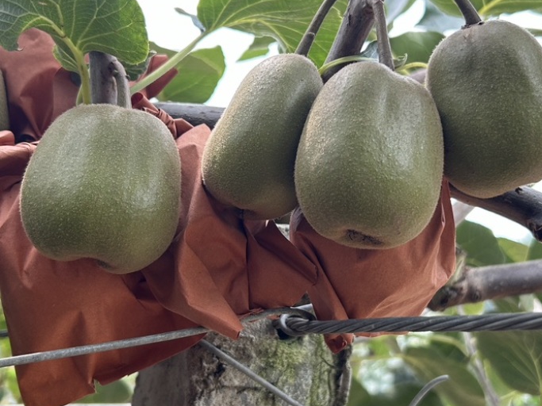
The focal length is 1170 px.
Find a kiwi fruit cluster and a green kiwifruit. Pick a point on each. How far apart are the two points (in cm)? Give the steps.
Kiwi fruit cluster: pixel (387, 135), depth ≈ 38.9 cm
Green kiwifruit: pixel (370, 158), depth ≈ 38.5 cm
Gap in the image plane ≈ 1.0 cm
Depth gap = 38.9 - 38.5 = 0.4 cm
Distance = √(gap in the image plane² + depth gap²) = √(1.0² + 0.4²) = 1.1 cm
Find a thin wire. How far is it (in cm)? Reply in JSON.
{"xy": [274, 392], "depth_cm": 53.1}
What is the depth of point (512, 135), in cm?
40.2
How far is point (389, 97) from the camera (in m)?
0.40
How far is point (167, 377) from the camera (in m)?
0.56
